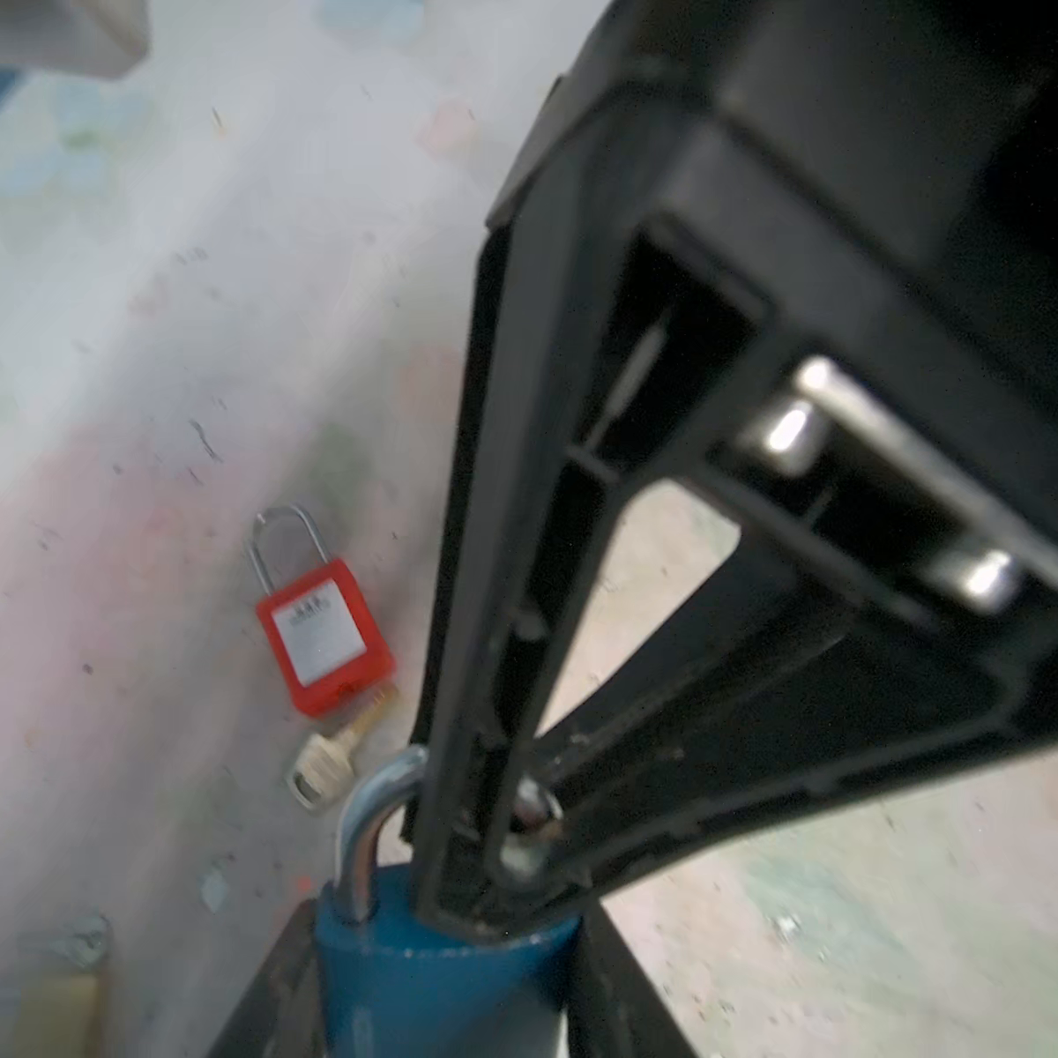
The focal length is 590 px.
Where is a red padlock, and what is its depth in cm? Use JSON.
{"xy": [321, 629], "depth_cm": 22.6}
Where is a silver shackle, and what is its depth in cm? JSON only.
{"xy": [391, 784], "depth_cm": 7.9}
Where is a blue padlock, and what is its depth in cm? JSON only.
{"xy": [427, 994], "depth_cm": 7.9}
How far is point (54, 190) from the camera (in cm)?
38.0
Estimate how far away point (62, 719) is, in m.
0.25
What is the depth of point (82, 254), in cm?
35.4
